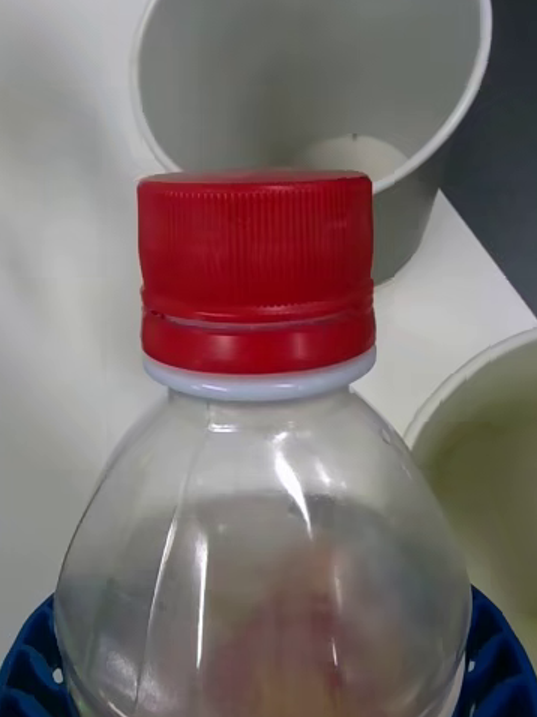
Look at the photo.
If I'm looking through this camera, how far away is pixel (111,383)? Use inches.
23.1
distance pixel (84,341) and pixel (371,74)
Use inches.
14.4
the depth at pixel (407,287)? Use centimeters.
53.5
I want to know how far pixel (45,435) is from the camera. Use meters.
0.588
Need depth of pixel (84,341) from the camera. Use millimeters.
603
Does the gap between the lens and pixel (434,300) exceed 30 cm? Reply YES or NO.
YES
